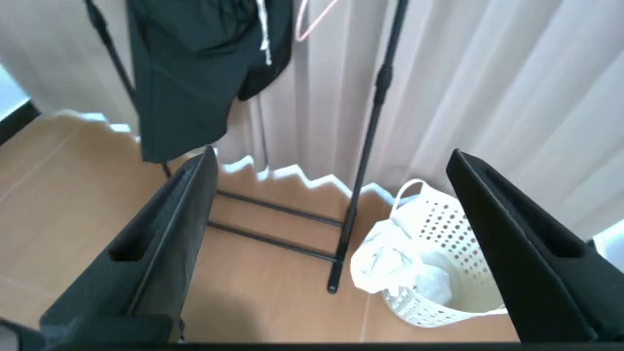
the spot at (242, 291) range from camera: 1.19 metres
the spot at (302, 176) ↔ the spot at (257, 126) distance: 0.37 metres
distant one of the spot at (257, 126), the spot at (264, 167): The spot at (264, 167)
